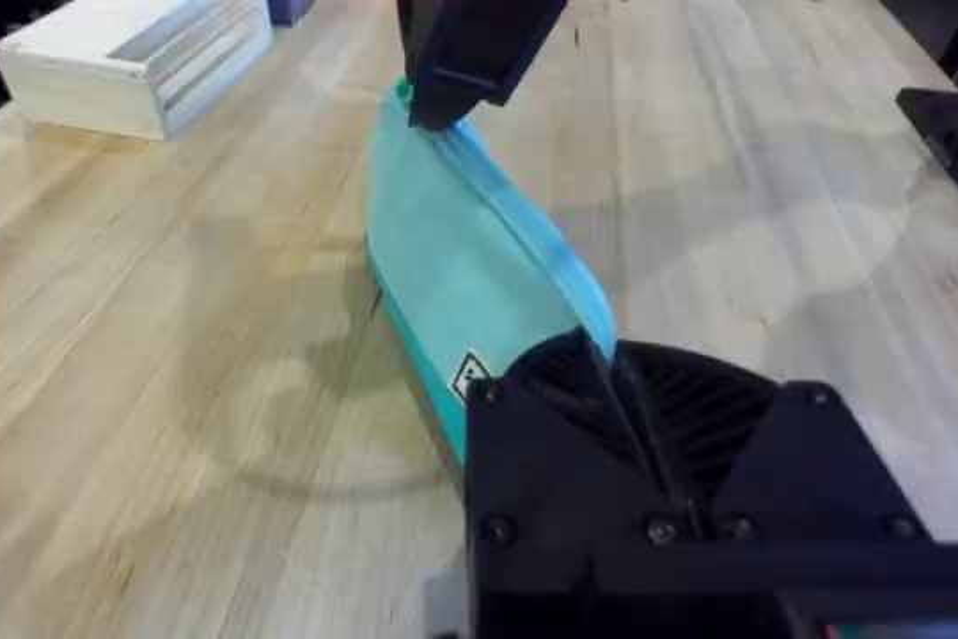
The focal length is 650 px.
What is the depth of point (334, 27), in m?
0.70
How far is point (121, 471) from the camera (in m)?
0.27
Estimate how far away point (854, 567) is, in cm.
8.8
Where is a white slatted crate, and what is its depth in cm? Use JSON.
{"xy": [116, 64], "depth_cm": 42.6}
